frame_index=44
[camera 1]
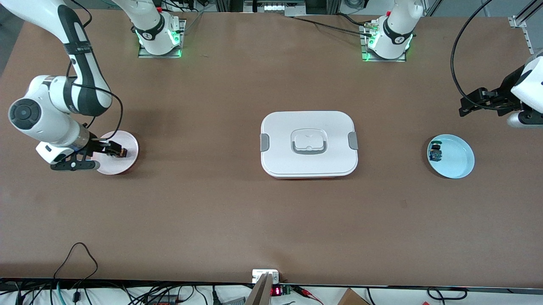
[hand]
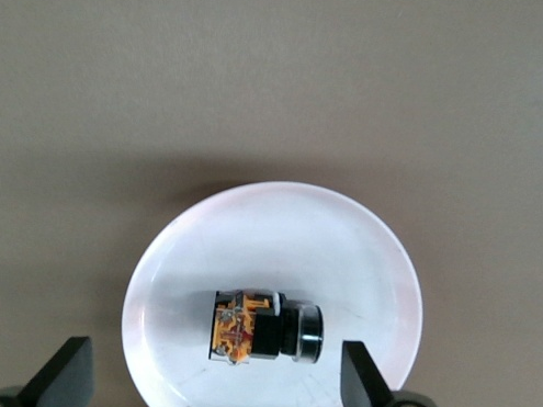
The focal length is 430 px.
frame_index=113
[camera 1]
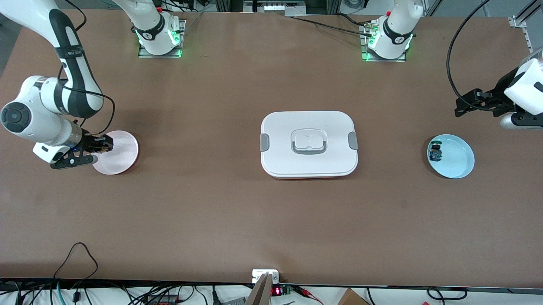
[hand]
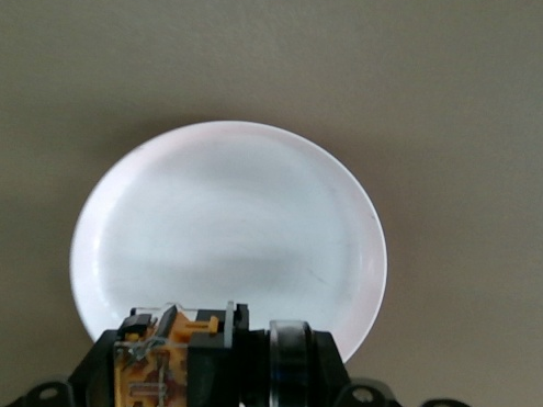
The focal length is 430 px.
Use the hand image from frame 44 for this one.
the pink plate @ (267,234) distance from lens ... 26.4 centimetres.
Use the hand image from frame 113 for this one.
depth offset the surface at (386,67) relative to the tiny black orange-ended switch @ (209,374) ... 10.7 centimetres.
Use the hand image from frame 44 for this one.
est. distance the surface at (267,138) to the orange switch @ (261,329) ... 11.3 centimetres.
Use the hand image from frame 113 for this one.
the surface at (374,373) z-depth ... 29.9 centimetres.
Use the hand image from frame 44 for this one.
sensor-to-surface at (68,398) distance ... 12.7 centimetres.
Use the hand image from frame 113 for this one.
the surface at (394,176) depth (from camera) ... 25.9 centimetres.
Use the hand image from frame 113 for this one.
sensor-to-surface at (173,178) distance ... 24.4 centimetres.
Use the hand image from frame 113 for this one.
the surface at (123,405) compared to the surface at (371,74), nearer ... The surface at (123,405).
